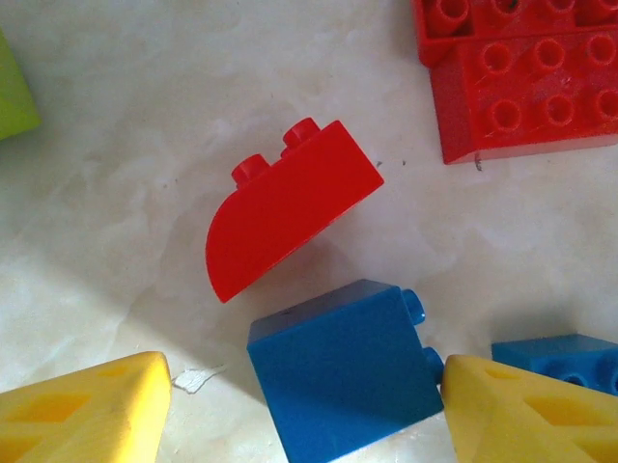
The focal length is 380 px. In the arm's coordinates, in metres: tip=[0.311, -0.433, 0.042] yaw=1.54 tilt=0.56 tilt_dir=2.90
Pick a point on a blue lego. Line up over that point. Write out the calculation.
Blue lego: at (338, 370)
Where the gripper would land: (305, 373)
Error right in the picture: about 0.006 m
Error up in the picture: about 0.002 m
Picture right, in the arm's axes = (cos(yaw), sin(yaw)) = (cos(1.54), sin(1.54)) = (0.031, 1.000)
Picture up, in the arm's axes = (-sin(yaw), cos(yaw)) = (-1.000, 0.031)
Move = error right * picture right + error up * picture up = 0.006 * (0.031, 1.000) + 0.002 * (-1.000, 0.031) = (-0.002, 0.006) m
New position = tip + move = (0.311, -0.433) + (-0.002, 0.006) = (0.309, -0.427) m
Distance to move = sqrt((-0.002)^2 + 0.006^2) = 0.006 m
Lined up to begin with (within 0.02 m)? 0.006 < 0.02, so yes
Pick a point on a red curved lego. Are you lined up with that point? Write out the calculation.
Red curved lego: at (285, 206)
Where the gripper would land: (305, 373)
Error right in the picture: about -0.006 m
Error up in the picture: about 0.040 m
Picture right, in the arm's axes = (cos(yaw), sin(yaw)) = (cos(1.54), sin(1.54)) = (0.031, 1.000)
Picture up, in the arm's axes = (-sin(yaw), cos(yaw)) = (-1.000, 0.031)
Move = error right * picture right + error up * picture up = -0.006 * (0.031, 1.000) + 0.040 * (-1.000, 0.031) = (-0.040, -0.005) m
New position = tip + move = (0.311, -0.433) + (-0.040, -0.005) = (0.271, -0.438) m
Distance to move = sqrt((-0.040)^2 + (-0.005)^2) = 0.040 m
Lined up (within 0.02 m)? 0.040 >= 0.02, so no
